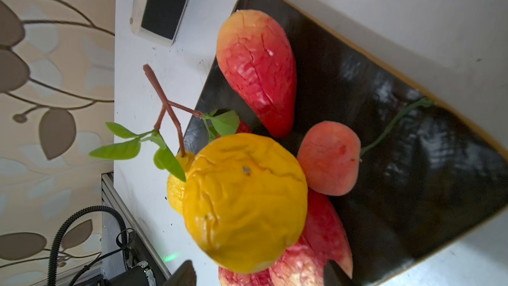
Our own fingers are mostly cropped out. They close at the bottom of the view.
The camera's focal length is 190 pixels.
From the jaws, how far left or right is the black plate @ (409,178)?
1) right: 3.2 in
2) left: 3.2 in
1
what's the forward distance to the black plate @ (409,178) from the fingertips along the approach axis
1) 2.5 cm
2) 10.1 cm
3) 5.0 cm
1
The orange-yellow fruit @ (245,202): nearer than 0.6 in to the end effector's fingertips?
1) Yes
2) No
2
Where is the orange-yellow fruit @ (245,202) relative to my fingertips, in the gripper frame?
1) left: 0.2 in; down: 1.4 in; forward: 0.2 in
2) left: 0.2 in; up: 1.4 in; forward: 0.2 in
2
